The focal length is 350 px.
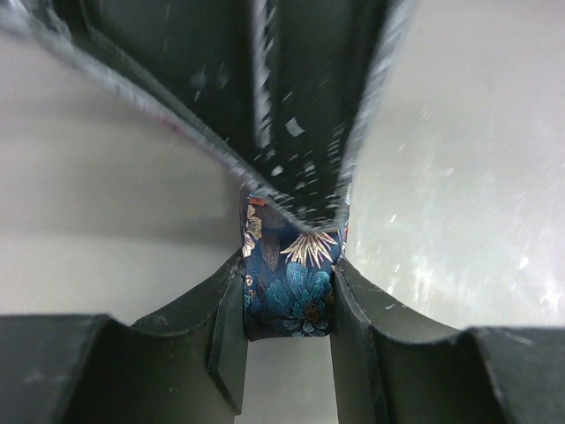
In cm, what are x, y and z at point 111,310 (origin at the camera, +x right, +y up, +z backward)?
(-7.5, -4.2, -14.6)

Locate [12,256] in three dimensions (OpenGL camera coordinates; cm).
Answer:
(-11.8, -1.9, -14.7)

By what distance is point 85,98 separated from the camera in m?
0.154

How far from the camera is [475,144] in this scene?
0.157 meters

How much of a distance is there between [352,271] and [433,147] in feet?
0.261

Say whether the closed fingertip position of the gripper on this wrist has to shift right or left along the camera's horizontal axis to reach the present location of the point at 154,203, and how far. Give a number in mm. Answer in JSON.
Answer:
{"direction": "left", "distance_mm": 59}

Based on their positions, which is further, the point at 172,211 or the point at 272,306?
the point at 172,211

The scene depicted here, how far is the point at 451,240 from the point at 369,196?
1.64 inches

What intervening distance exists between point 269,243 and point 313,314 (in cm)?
2.8

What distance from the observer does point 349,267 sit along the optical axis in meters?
0.118

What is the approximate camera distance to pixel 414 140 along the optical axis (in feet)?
0.514

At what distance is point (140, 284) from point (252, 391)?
0.216 feet

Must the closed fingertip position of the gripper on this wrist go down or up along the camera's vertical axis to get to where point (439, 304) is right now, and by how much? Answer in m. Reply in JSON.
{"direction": "down", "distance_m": 0.021}

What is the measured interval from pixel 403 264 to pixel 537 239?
0.063 m

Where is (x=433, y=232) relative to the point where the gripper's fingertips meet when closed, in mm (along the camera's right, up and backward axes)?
(65, 10, -4)

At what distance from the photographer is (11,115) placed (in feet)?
0.499

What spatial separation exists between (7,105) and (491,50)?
224 mm

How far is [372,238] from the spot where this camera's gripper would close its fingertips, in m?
0.038

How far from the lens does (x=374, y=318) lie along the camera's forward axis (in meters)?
0.075

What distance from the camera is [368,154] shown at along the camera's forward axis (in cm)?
15.6

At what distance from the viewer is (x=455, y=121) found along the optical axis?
0.158 meters

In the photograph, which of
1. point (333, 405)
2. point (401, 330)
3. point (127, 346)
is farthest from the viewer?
point (333, 405)

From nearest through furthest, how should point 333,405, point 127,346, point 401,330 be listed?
point 127,346, point 401,330, point 333,405

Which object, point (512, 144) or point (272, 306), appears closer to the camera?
point (272, 306)

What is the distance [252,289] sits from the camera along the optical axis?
11.3 cm

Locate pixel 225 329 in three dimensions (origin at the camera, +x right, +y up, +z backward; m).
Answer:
(-0.016, -0.029, -0.087)

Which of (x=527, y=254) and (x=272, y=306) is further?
(x=527, y=254)
